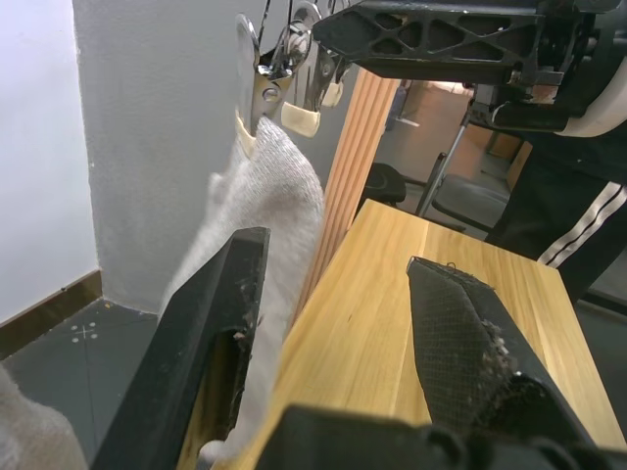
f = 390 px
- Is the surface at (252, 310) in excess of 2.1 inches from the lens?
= Yes.
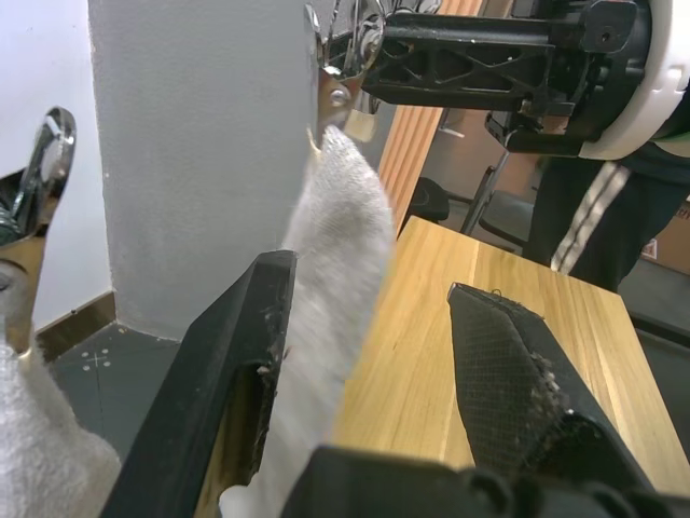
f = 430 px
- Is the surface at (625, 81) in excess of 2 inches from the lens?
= Yes.
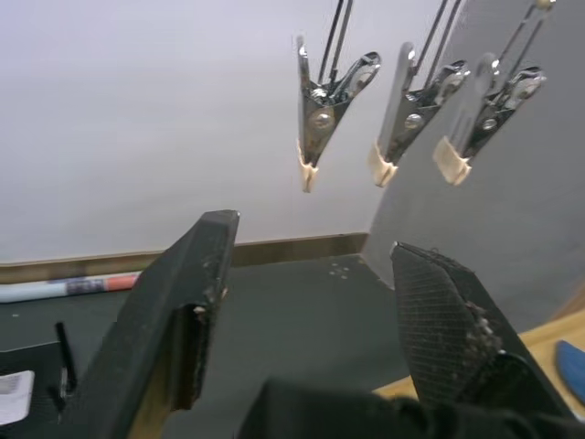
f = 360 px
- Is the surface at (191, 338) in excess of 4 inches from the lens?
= No.
